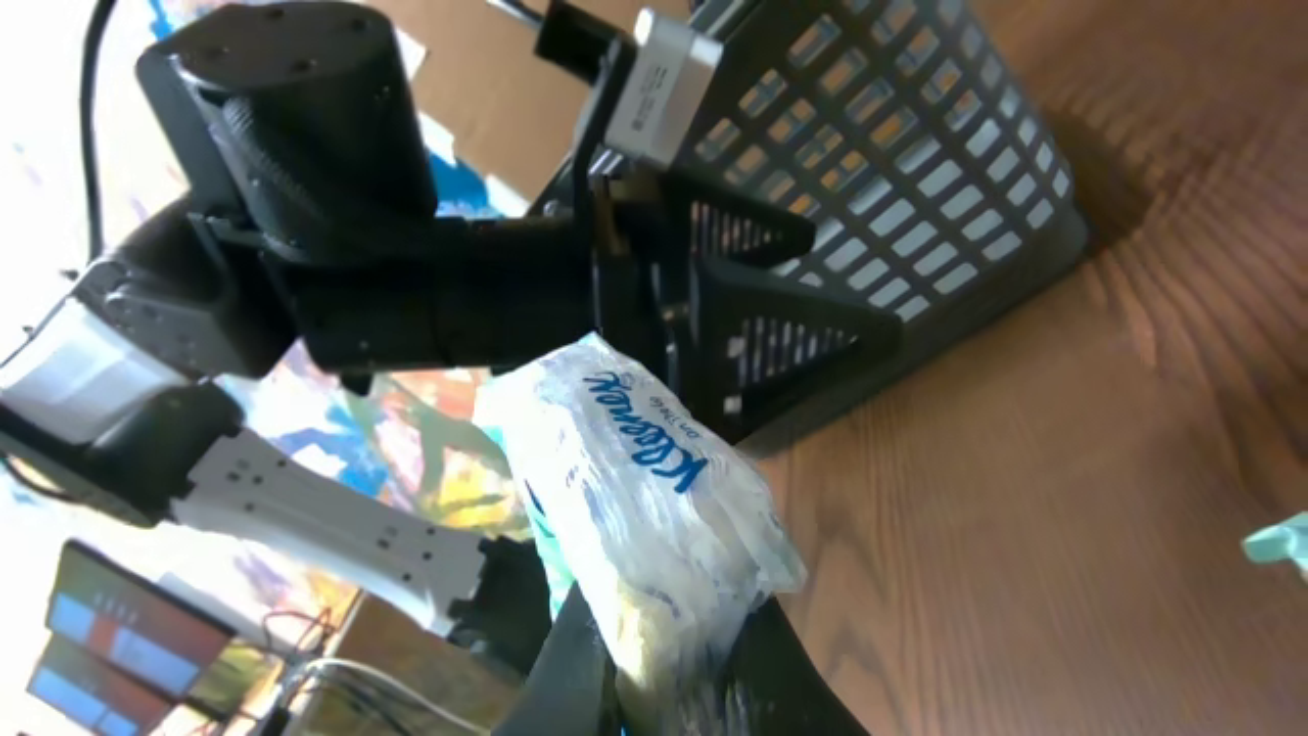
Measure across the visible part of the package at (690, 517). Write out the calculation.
Real size ≈ 2.6 cm
Edge pixels: (572, 574), (764, 482)
Apparent size = √((764 - 572)² + (574 - 482)²) = 213 px
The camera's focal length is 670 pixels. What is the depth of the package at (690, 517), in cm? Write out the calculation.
Depth = focal length × real size / apparent size = 670 × 2.6 / 213 = 8.2 cm
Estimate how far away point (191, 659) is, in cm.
136.8
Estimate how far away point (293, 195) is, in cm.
19.5
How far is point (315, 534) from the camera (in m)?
0.441
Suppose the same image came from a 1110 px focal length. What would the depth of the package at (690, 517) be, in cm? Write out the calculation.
Depth = focal length × real size / apparent size = 1110 × 2.6 / 213 = 13.5 cm
